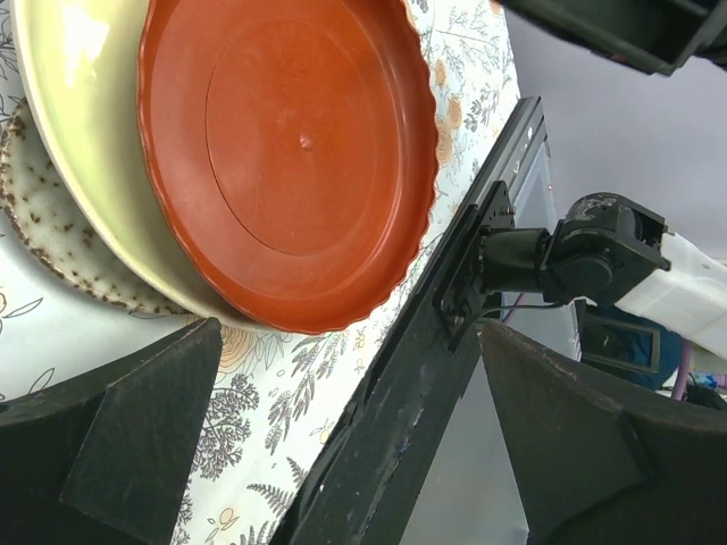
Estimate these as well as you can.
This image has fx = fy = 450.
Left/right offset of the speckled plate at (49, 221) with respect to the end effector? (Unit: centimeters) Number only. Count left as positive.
9.7
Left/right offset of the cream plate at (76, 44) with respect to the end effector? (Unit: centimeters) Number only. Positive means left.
8.3
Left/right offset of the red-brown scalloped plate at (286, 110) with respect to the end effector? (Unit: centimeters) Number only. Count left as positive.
2.9
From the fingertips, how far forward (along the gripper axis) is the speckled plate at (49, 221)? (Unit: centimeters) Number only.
2.2
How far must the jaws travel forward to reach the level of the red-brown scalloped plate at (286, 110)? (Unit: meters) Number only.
0.100
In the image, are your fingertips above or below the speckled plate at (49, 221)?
below
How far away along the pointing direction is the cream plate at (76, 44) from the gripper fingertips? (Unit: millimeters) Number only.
57
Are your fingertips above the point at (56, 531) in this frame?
yes
